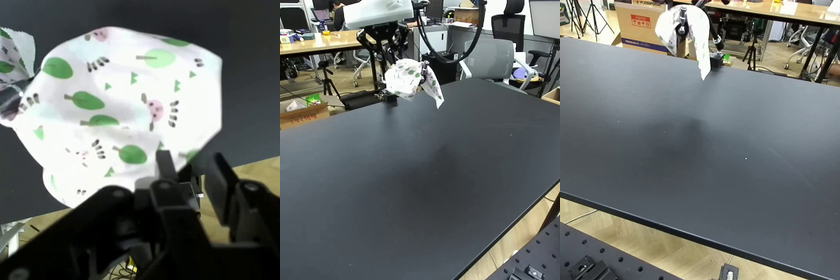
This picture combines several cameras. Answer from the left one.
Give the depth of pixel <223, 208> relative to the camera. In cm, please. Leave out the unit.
14.1
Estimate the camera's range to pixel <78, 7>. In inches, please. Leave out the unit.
13.9
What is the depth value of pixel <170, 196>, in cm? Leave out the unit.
12.0
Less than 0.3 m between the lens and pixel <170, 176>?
Yes.
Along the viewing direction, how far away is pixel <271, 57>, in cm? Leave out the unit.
36.7
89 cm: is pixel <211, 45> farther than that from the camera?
No.
